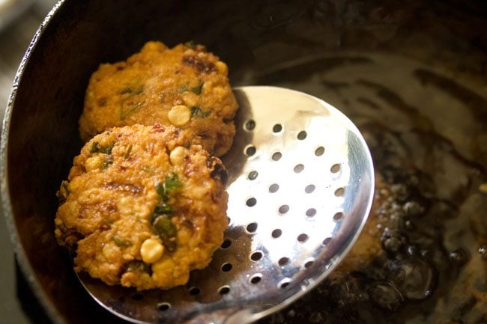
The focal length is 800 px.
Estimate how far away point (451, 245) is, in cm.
31.2
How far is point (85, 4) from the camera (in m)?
0.292
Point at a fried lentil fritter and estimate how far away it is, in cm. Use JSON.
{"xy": [143, 206], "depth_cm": 25.7}
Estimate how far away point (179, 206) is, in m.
0.256
